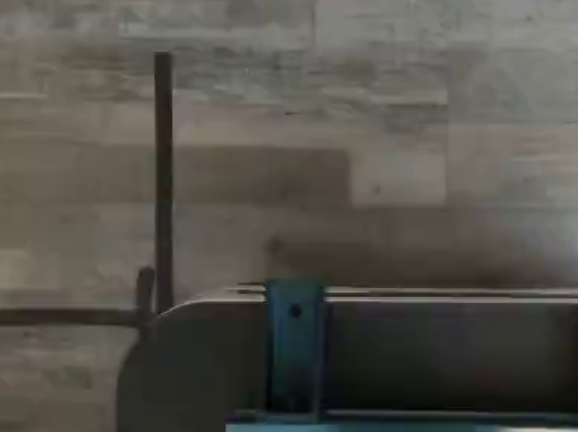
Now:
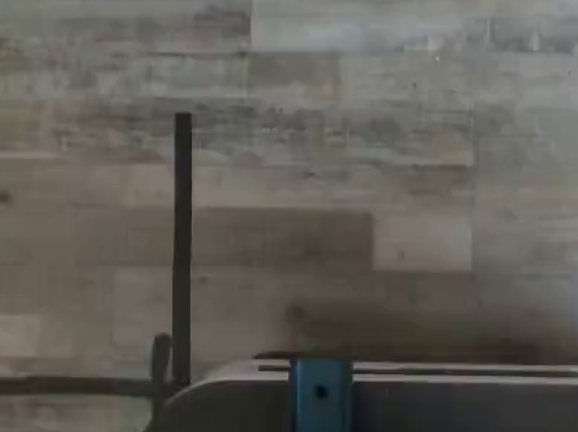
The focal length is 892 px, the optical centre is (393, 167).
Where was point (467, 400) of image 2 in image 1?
[433, 318]
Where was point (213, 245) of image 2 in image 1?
[194, 182]
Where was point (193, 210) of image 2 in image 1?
[174, 147]
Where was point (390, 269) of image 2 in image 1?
[366, 204]
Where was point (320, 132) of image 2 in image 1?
[297, 72]
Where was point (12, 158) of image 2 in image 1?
out of view
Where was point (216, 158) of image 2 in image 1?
[195, 97]
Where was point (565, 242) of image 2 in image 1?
[534, 178]
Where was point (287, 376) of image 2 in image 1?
[264, 298]
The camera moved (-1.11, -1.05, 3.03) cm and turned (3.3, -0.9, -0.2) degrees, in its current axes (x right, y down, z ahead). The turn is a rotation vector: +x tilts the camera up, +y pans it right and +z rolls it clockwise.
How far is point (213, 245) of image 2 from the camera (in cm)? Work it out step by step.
In image 1: (194, 182)
Lens distortion: small
Without the rotation = (194, 182) rotated by (-3.3, 0.9, 0.2) degrees = (208, 233)
Shift in y = 233 - 245 = -12 px
Pixels from centre = 233 - 167 = 66 px
Depth = (focal length · move down - pixels from centre · move ahead) / shift = (892 · (-1.05) - 66 · 3.03) / (-12) = (-936.6 - 199.98) / (-12) = -1136.58 / (-12) = 94.7 cm
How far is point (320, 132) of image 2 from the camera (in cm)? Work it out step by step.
In image 1: (297, 72)
Lens distortion: small
Without the rotation = (297, 72) rotated by (-3.3, 0.9, 0.2) degrees = (312, 123)
Shift in y = 123 - 132 = -9 px, too small to triangulate
Estimated depth ≈ 96.8 cm
